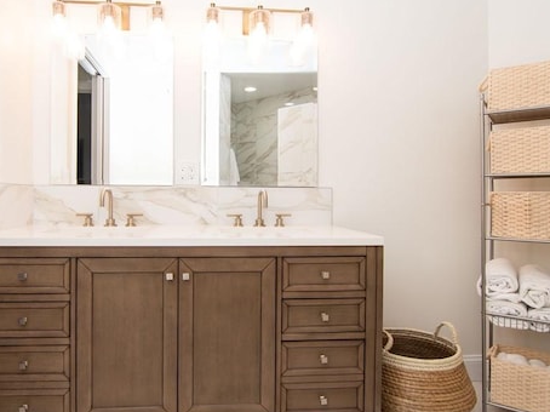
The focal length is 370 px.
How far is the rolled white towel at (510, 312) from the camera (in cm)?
163.5
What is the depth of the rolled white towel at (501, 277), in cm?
166.4
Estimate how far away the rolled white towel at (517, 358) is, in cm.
169.5
